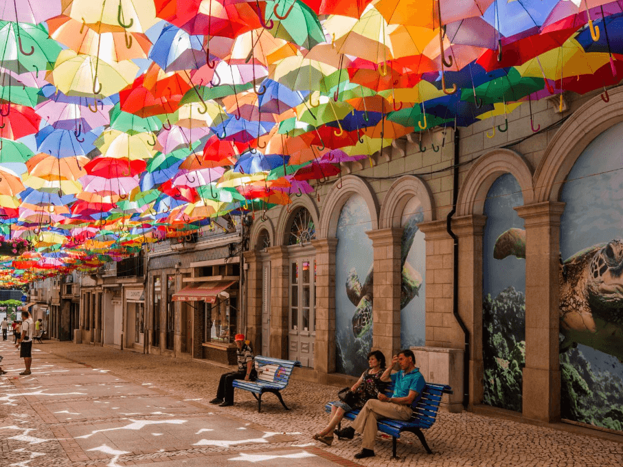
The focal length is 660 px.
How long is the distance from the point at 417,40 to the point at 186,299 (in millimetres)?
16742

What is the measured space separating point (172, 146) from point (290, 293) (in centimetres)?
784

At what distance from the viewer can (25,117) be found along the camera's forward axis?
950 cm

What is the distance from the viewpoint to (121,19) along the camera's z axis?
19.8 feet

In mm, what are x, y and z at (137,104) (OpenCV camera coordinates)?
(-2045, -1516, 7839)

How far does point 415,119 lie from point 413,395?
359 cm

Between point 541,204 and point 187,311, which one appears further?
point 187,311

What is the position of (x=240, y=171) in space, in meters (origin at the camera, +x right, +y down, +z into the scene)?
(-1.32, -1.15, 12.32)

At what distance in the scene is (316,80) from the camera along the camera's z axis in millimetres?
7461

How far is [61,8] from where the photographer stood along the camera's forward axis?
246 inches

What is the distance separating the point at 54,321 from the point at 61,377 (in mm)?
47114

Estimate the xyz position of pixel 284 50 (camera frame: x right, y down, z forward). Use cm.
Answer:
(-28, -194, 703)

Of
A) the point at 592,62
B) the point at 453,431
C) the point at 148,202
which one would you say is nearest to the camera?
the point at 592,62

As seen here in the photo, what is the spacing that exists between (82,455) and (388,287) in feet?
23.7

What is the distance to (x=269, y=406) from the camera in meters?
11.5

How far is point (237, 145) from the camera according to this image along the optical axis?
1087 cm

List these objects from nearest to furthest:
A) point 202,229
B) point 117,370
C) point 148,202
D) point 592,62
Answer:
1. point 592,62
2. point 148,202
3. point 117,370
4. point 202,229

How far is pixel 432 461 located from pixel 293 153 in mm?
5364

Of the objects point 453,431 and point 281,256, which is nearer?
point 453,431

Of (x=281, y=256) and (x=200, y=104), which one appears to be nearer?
(x=200, y=104)

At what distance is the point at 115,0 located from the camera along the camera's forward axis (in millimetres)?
6026

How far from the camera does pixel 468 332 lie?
1103 cm

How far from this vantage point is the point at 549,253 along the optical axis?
9416 mm
